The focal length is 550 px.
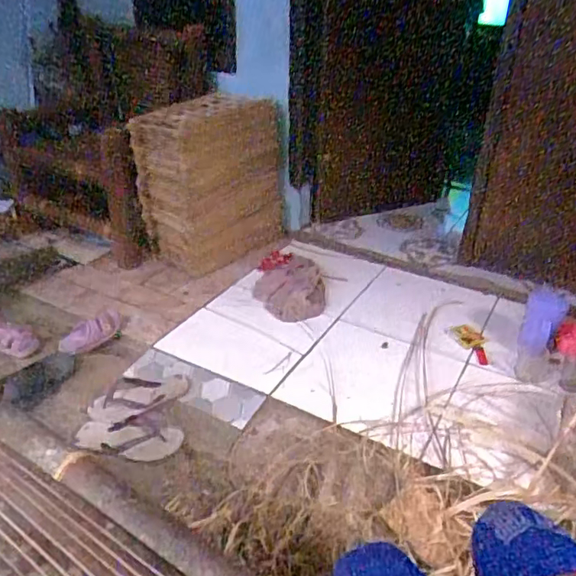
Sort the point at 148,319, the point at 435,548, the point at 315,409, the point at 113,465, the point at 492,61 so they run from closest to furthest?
the point at 435,548
the point at 113,465
the point at 315,409
the point at 148,319
the point at 492,61

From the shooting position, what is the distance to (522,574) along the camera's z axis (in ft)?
2.15

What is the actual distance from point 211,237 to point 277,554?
1101mm

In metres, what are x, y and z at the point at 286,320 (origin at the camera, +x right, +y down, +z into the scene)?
(-0.006, 0.098, 1.650)

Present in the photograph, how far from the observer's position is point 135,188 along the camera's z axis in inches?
71.13

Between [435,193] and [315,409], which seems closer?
[315,409]

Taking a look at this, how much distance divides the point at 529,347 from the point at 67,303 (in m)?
1.42

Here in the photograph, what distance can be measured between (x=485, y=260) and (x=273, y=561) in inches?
45.56

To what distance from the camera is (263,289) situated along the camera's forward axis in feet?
5.88

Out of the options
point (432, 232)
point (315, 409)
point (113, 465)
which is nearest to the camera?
point (113, 465)

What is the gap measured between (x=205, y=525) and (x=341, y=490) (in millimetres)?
305

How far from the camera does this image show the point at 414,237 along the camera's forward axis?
2.16m

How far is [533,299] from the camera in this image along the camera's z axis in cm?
166.0

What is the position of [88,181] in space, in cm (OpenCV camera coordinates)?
(-68.1, -36.3, 186.0)

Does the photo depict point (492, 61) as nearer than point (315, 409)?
No

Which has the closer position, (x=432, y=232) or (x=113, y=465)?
(x=113, y=465)

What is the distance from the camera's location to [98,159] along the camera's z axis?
1.80 metres

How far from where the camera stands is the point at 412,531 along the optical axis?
1.06m

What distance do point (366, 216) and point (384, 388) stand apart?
95.4cm

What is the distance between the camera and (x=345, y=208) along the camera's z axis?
2.12 meters

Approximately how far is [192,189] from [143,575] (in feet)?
4.06

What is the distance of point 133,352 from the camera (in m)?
1.59

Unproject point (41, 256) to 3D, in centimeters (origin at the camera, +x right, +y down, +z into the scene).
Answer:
(-85.4, -11.0, 189.2)
